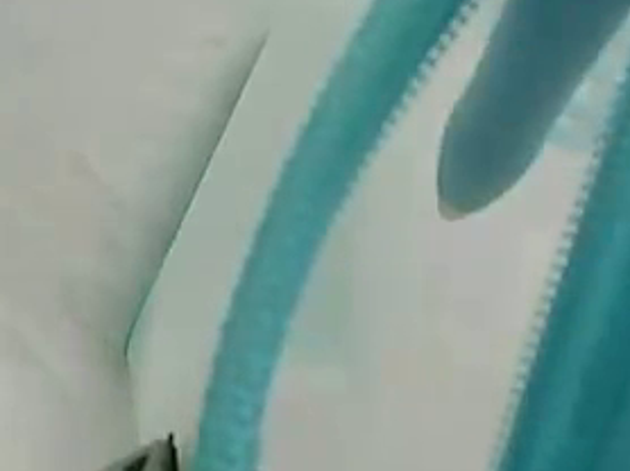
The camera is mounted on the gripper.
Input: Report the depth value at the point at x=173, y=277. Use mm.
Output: Roughly 293 mm.
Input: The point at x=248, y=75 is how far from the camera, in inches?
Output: Its depth is about 12.1 in.
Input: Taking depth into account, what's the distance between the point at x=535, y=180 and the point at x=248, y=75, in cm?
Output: Straight line: 9.0 cm.
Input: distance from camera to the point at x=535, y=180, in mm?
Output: Close to 305 mm.
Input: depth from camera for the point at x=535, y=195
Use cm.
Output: Its depth is about 30.5 cm.
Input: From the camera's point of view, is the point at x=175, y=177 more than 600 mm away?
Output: No.
